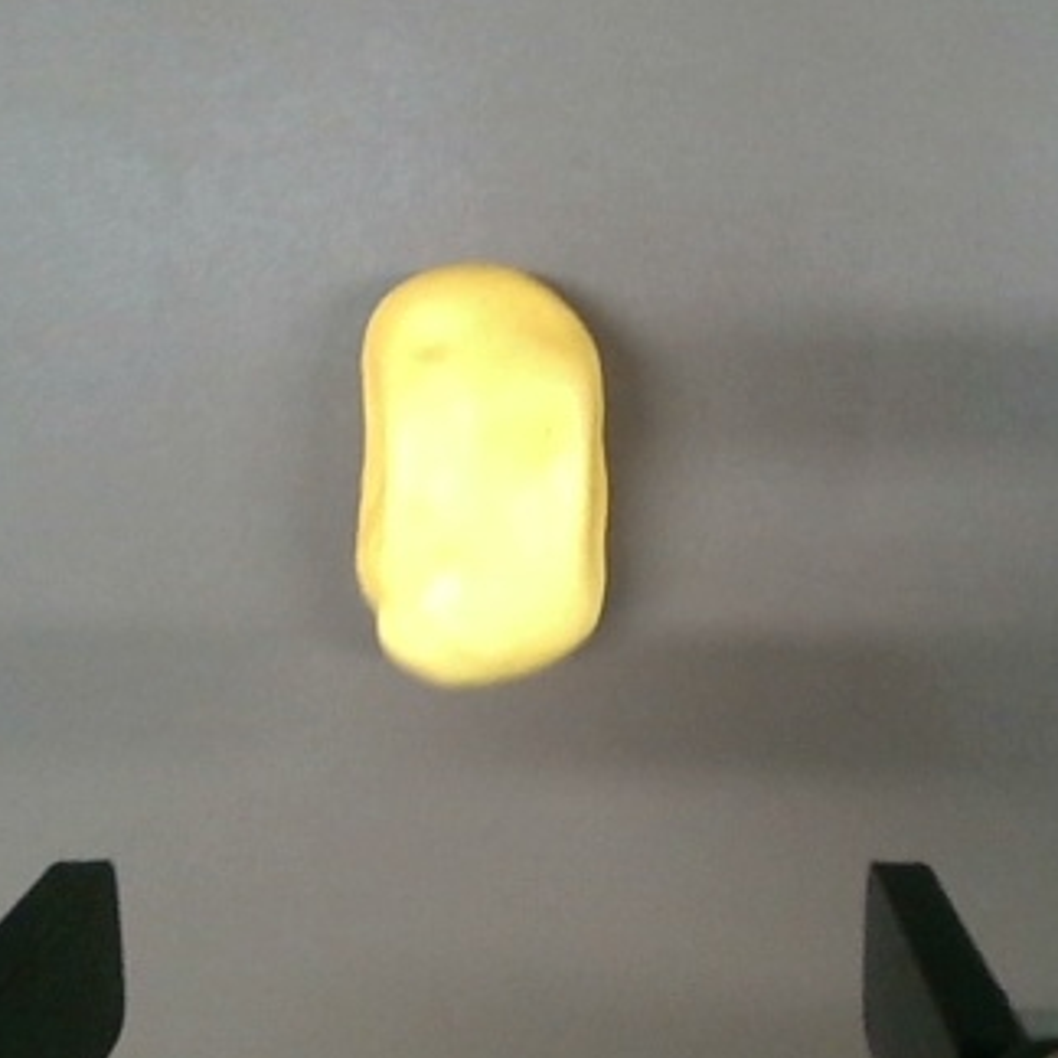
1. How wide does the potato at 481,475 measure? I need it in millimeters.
51 mm
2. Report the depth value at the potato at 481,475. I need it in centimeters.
25.6 cm
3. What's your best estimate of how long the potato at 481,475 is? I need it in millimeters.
88 mm
